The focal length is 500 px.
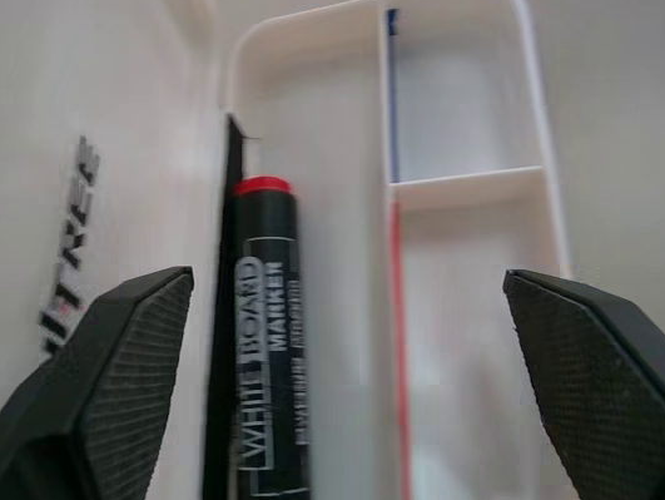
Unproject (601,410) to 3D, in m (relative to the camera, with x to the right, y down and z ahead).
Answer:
(0.038, 0.022, 0.069)

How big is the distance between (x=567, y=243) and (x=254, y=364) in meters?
0.08

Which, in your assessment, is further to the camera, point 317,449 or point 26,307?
point 317,449

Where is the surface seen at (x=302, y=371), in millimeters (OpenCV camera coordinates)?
(-8, 31, 128)

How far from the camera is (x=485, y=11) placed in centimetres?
14.1

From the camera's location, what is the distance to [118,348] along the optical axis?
2.53 inches

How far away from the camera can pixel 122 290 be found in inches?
3.16

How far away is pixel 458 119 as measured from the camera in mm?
137

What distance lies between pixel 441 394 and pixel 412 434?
1.1cm

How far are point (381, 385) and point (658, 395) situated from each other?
0.07 metres

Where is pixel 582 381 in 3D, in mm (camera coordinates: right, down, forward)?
(37, 19, 73)

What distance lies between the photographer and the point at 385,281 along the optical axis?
12.8 cm

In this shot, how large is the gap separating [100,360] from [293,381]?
69 millimetres

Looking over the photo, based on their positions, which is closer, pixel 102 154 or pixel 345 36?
pixel 102 154

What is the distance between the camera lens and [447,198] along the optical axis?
127 millimetres

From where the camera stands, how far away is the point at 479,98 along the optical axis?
137 millimetres

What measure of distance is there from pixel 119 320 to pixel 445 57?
0.12m

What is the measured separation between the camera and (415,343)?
0.12 metres

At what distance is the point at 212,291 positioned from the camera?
137 mm

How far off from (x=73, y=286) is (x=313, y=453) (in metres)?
0.07
